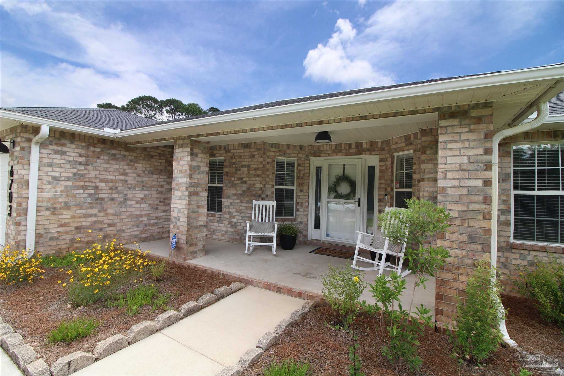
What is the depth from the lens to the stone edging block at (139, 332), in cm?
232.8
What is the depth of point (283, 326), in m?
2.412
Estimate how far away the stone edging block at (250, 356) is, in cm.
195.5
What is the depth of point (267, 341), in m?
2.170
